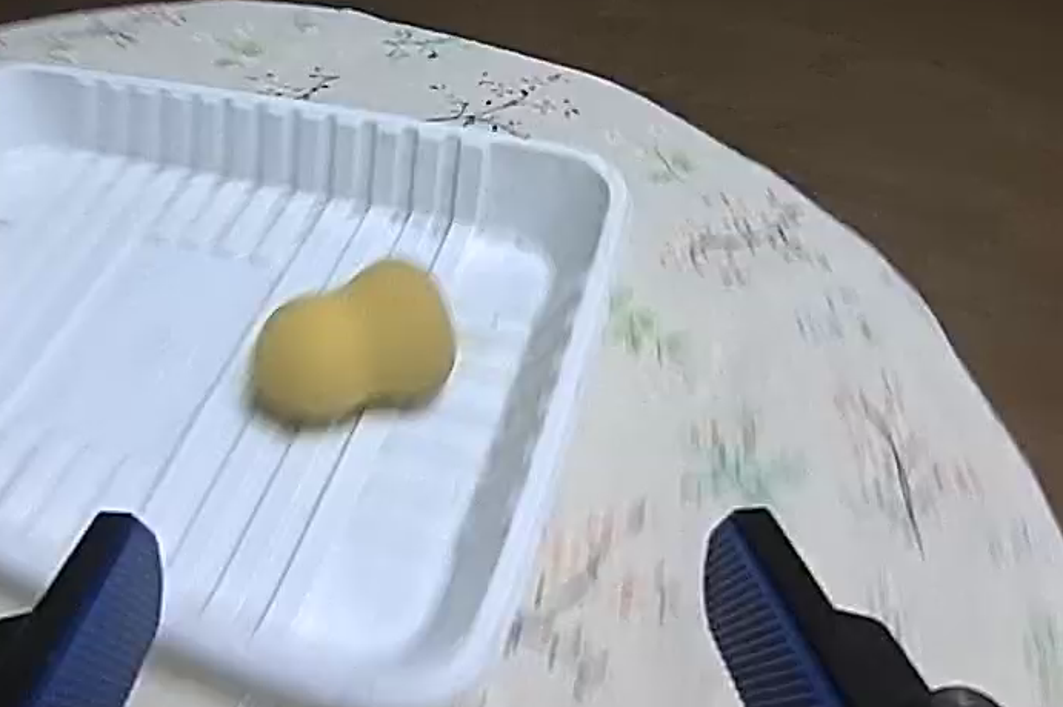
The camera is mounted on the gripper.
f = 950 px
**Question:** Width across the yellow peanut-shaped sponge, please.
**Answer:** Something like 38mm.

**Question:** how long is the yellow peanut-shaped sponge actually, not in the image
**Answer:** Estimated 60mm.

